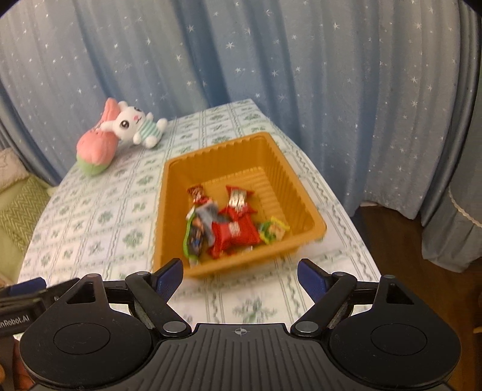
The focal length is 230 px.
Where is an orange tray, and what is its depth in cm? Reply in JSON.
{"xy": [251, 162], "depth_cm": 45.0}
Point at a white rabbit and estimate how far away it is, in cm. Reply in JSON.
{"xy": [134, 125], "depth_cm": 58.2}
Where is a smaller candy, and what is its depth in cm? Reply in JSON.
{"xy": [273, 230], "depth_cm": 31.8}
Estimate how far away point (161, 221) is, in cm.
31.5
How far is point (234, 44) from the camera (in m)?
0.645
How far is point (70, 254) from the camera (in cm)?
40.1
